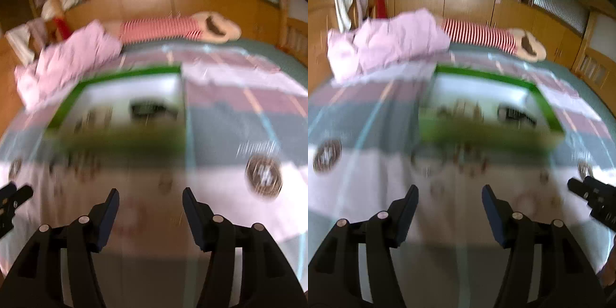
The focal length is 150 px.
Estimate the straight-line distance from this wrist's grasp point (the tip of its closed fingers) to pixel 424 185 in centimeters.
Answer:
9.9

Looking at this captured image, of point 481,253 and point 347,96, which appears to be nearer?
point 481,253

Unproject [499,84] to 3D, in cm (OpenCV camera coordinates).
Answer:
(10.6, -18.9, 36.1)

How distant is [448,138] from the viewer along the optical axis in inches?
9.84

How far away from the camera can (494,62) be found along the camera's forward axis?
1.902ft

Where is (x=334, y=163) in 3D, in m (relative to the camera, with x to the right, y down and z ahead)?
(-0.244, 0.020, 0.199)

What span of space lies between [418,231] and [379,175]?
0.356 ft

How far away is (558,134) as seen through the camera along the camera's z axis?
23.1 cm

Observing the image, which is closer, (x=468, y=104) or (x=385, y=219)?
(x=385, y=219)

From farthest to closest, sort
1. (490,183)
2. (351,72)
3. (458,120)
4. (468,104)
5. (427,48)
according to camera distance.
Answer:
(427,48)
(351,72)
(468,104)
(490,183)
(458,120)

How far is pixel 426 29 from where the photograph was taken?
451 millimetres

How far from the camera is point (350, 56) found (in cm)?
30.9

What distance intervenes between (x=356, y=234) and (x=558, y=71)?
134.1cm

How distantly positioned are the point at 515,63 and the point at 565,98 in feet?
1.014

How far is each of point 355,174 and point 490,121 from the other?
242 millimetres

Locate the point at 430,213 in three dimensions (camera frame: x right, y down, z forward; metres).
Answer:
(-0.043, 0.086, 0.193)

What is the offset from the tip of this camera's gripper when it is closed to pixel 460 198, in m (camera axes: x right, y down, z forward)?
(0.010, 0.035, 0.084)

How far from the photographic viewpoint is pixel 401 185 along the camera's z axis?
0.207 m

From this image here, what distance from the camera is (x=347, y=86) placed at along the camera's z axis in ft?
1.123

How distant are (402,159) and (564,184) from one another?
0.334 m

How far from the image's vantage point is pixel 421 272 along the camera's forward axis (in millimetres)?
141

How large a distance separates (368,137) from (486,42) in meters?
0.962

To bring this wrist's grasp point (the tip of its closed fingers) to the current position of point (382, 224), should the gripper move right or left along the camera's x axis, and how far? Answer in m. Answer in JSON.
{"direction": "left", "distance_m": 0.032}

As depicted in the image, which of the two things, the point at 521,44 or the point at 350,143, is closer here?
the point at 350,143

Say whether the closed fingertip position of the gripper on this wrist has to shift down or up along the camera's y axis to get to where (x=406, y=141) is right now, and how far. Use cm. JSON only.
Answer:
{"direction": "up", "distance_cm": 5.5}

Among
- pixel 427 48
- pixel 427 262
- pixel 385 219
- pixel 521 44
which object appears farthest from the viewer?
pixel 521 44

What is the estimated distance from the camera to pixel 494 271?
155 mm
